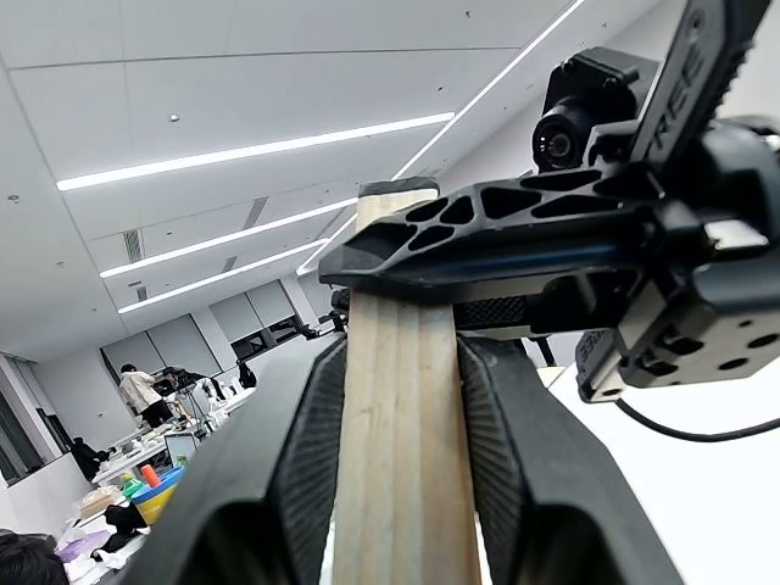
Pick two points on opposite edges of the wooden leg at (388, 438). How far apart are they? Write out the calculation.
Actual size ≈ 2.8 cm
Opposite edges: (341, 438), (464, 438)
Size in pixels = 464 - 341 = 123 px
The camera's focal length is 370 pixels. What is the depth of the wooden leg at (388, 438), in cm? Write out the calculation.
Distance = focal length · actual size / size in pixels = 370 · 2.8 / 123 = 8.4 cm
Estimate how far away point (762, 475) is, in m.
0.348
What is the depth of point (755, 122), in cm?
10.2
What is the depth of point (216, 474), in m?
0.057
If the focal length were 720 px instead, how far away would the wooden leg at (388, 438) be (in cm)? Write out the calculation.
Distance = focal length · actual size / size in pixels = 720 · 2.8 / 123 = 16.4 cm
